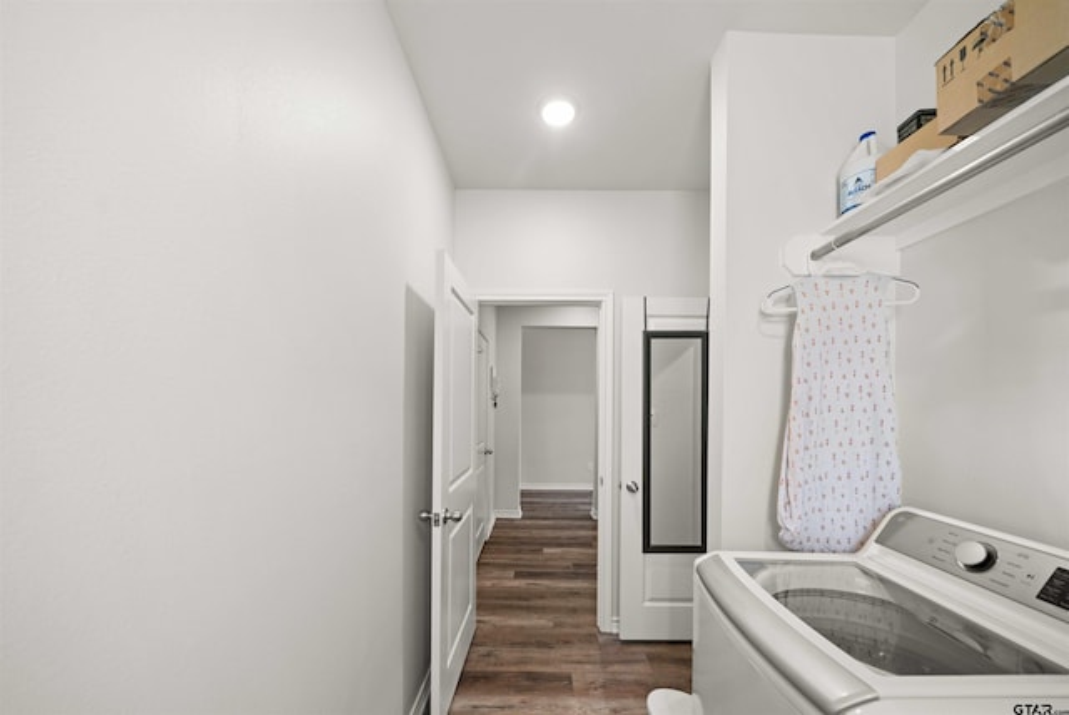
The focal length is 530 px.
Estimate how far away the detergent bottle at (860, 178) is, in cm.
155.4
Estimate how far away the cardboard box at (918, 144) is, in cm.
129.1
